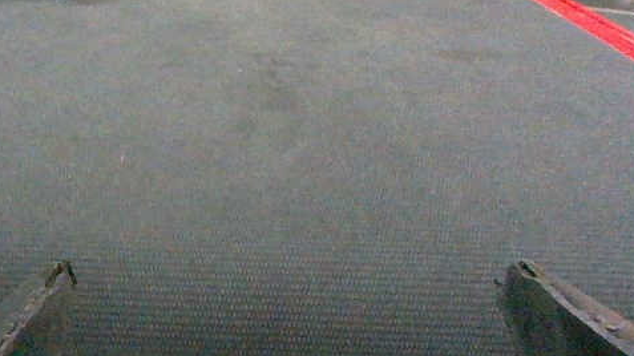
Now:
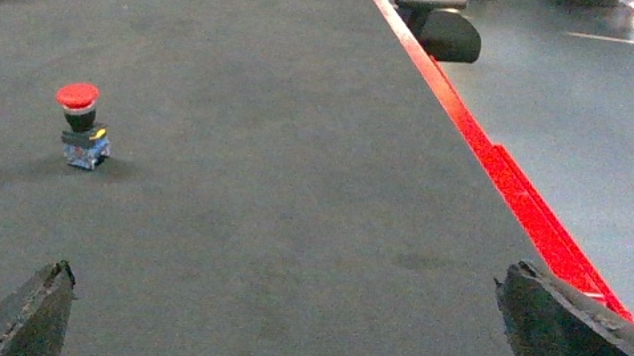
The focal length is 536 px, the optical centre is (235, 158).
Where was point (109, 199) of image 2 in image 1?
[80, 16]
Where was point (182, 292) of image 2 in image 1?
[164, 75]
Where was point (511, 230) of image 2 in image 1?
[574, 36]
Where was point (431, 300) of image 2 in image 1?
[486, 82]
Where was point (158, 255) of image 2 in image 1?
[136, 51]
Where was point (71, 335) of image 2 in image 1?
[15, 106]
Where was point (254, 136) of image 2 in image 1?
out of view
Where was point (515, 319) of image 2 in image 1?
on the gripper
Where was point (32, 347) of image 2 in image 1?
on the gripper
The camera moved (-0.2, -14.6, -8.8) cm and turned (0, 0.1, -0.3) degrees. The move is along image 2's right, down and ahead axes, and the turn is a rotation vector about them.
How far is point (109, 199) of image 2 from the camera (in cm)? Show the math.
Match in image 1: (80, 16)
Lens distortion: small
Without the rotation = (80, 16) rotated by (0, -0.1, 0.3) degrees = (80, 15)
Parallax in y = 15 - 199 = -184 px
Pixels from centre = 15 - 158 = -143 px
Depth = (focal length * move down - pixels from centre * move ahead) / parallax = (536 * (-14.6) - (-143) * (-8.8)) / (-184) = (-7825.6 - 1258.4) / (-184) = -9084 / (-184) = 49.4 cm
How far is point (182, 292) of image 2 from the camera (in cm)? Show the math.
Match in image 1: (164, 75)
Lens distortion: small
Without the rotation = (164, 75) rotated by (0, -0.1, 0.3) degrees = (163, 75)
Parallax in y = 75 - 292 = -217 px
Pixels from centre = 75 - 158 = -83 px
Depth = (focal length * move down - pixels from centre * move ahead) / parallax = (536 * (-14.6) - (-83) * (-8.8)) / (-217) = (-7825.6 - 730.4) / (-217) = -8556 / (-217) = 39.4 cm
